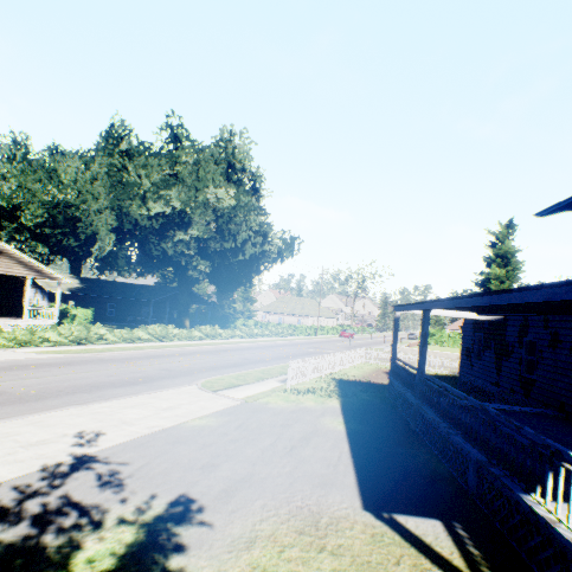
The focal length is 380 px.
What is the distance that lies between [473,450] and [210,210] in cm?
3411

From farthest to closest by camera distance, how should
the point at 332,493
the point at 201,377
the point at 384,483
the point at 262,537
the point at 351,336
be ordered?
1. the point at 351,336
2. the point at 201,377
3. the point at 384,483
4. the point at 332,493
5. the point at 262,537

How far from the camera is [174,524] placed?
5.94 m

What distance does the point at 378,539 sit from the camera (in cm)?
597

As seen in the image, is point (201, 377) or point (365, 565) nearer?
point (365, 565)

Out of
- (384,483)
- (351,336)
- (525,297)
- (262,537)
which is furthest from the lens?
(351,336)

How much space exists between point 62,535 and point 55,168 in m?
66.7

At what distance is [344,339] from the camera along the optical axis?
64866mm

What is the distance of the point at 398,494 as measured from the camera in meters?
7.66

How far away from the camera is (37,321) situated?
3122 centimetres

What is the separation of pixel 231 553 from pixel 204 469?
2.93 m

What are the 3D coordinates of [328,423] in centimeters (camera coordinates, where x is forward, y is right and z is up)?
(1250, 144, -467)

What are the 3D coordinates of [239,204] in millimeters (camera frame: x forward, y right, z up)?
(37472, -4459, 7811)

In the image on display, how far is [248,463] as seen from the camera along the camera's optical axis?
8.60m

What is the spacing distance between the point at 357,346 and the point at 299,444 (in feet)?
135

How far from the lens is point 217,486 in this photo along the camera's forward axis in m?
7.36

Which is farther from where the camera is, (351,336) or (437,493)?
(351,336)

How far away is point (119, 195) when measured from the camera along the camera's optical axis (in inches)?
1283

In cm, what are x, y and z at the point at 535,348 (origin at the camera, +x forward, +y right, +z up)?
(1506, 1014, -258)

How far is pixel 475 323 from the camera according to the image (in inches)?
815

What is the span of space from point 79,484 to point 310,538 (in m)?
4.42

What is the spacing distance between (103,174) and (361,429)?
34757 millimetres

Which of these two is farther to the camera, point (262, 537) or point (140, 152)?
point (140, 152)
